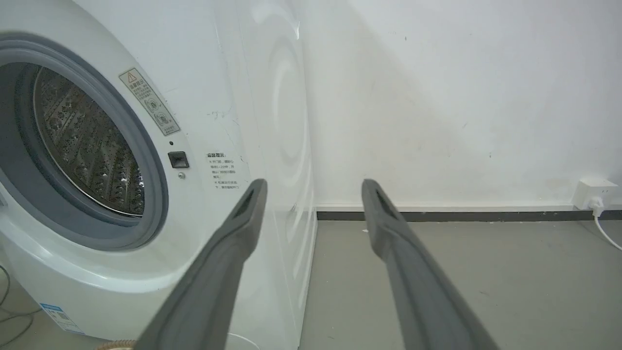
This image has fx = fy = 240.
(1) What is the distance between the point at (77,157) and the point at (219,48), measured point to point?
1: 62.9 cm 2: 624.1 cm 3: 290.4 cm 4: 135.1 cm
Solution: 1
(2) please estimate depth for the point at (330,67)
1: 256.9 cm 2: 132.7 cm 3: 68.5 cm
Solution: 3
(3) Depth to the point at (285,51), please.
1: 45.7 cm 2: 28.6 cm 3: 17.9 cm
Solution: 1
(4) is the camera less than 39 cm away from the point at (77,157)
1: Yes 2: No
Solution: 2
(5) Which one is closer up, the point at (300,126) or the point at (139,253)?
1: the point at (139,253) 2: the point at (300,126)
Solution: 1
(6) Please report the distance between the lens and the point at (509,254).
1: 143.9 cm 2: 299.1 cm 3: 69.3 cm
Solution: 3
